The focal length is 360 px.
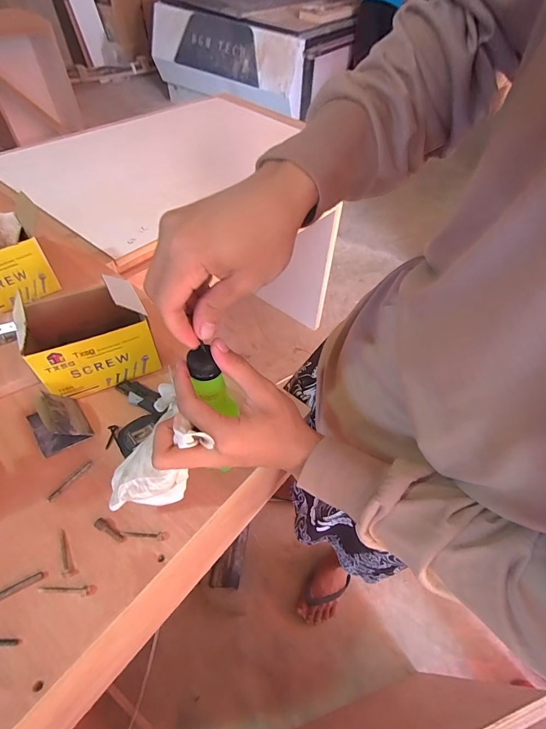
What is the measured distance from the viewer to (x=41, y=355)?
44.8 cm

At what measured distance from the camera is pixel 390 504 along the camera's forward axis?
0.911 feet

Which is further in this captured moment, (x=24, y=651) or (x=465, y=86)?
(x=24, y=651)

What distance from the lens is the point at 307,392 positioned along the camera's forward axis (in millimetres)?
550

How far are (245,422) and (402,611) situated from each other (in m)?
1.084

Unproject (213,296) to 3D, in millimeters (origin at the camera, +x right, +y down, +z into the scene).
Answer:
(-45, -51, 285)

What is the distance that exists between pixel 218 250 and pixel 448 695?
90.2 centimetres

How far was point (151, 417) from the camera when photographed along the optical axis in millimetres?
463

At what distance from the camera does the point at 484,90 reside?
294 mm

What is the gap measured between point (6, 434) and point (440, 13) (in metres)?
0.625

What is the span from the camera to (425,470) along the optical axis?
30.3 centimetres

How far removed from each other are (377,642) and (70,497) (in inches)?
39.54

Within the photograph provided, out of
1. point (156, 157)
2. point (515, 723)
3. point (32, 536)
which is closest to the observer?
point (32, 536)

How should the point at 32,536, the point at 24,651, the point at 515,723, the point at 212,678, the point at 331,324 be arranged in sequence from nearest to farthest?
1. the point at 24,651
2. the point at 32,536
3. the point at 515,723
4. the point at 212,678
5. the point at 331,324

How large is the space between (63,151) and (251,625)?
144.1cm

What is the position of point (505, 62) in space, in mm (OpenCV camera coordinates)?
(185, -236, 292)

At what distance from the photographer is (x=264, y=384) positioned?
0.318 metres

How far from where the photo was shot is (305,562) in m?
1.092

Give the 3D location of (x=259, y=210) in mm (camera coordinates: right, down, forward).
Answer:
(-8, -102, 251)

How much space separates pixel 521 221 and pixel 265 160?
0.179 meters

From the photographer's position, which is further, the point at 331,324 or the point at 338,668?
the point at 331,324

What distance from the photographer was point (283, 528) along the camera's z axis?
3.659 feet

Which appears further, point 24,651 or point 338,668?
point 338,668
